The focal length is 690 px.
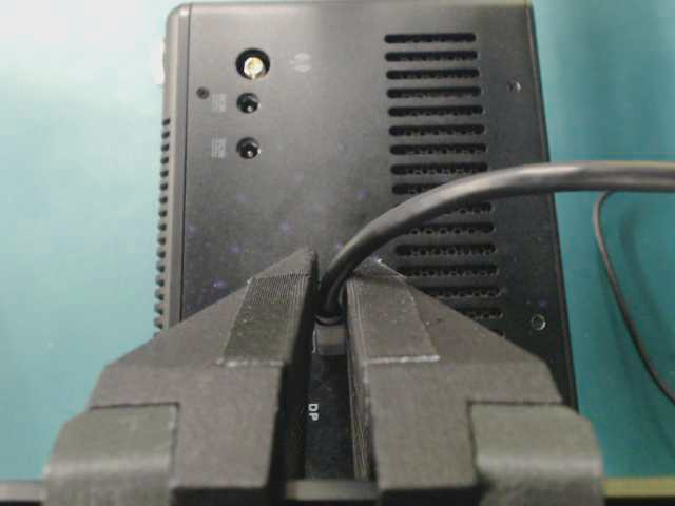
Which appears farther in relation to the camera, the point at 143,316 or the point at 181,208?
the point at 143,316

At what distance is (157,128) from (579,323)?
27.1 centimetres

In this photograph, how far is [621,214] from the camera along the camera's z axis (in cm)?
40.6

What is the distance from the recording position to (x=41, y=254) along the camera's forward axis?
394 mm

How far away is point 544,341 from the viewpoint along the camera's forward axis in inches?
7.74

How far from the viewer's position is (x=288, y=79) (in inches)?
8.18

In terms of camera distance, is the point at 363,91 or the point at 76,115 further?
the point at 76,115

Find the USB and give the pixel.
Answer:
(330, 335)

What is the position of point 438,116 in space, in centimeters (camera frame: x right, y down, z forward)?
(3.2, -4.5, 20.7)

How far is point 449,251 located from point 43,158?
11.56 inches

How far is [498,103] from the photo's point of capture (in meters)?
0.210

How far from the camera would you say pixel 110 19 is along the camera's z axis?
16.49 inches

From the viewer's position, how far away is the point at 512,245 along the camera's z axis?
0.661 feet

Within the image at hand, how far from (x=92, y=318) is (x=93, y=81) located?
14.3 cm

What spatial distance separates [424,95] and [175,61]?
0.076 metres

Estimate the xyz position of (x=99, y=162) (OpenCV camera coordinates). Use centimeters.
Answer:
(-13.7, -6.0, 40.3)

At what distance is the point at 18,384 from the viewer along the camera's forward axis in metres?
0.382
